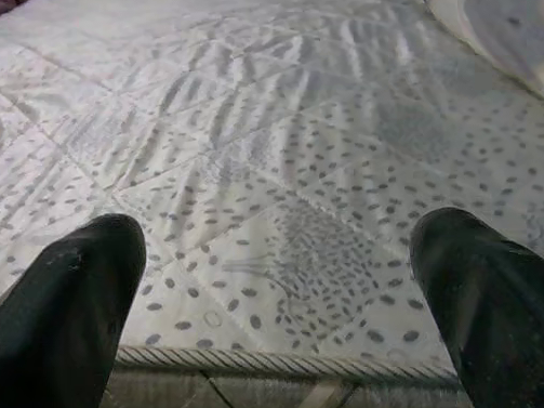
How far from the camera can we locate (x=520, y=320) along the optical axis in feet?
0.221

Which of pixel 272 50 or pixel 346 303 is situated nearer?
pixel 346 303

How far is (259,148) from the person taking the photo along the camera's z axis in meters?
0.385

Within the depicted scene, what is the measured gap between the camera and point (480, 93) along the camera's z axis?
1.480ft

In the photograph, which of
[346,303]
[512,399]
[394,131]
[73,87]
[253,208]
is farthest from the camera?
[73,87]

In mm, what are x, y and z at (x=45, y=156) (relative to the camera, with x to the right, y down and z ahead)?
(-218, -46, 416)

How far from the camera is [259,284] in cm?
25.7

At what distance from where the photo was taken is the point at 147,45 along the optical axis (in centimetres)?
68.3

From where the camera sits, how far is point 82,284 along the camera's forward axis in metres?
0.069

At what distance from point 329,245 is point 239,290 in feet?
0.212

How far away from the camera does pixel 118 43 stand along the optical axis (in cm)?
70.8

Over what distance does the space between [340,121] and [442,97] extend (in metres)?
0.115

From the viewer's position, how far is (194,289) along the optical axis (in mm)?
257

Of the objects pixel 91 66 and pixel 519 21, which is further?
pixel 91 66

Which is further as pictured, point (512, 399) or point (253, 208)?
point (253, 208)

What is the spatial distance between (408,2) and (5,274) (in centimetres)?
70.4

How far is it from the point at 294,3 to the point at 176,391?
73.7cm

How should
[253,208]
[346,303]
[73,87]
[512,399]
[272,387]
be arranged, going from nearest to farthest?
[512,399] → [272,387] → [346,303] → [253,208] → [73,87]

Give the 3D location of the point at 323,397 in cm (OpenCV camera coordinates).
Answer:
(2.5, 9.3, 21.1)

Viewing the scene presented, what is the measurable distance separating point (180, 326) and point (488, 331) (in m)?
0.190

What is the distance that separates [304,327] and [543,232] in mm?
167

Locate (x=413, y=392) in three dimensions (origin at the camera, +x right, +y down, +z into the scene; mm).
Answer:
(66, 88, 207)

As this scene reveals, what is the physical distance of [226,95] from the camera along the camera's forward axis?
1.610ft
